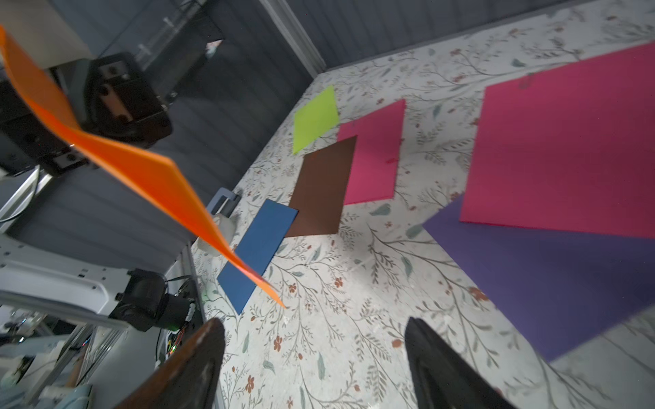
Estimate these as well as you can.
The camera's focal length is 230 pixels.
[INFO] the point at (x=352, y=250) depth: 33.4 centimeters
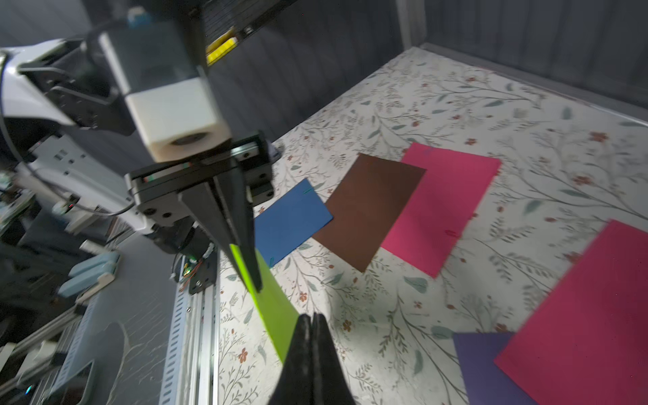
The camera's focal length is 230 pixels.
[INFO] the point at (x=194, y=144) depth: 11.0 centimeters
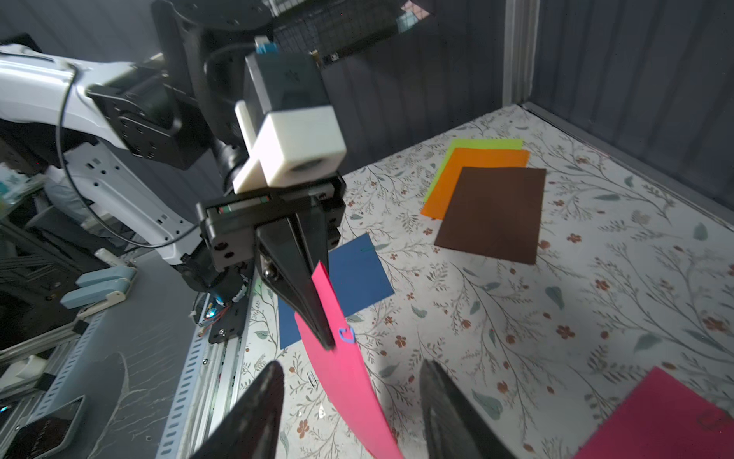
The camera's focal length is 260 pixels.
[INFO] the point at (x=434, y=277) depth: 43.1 centimeters
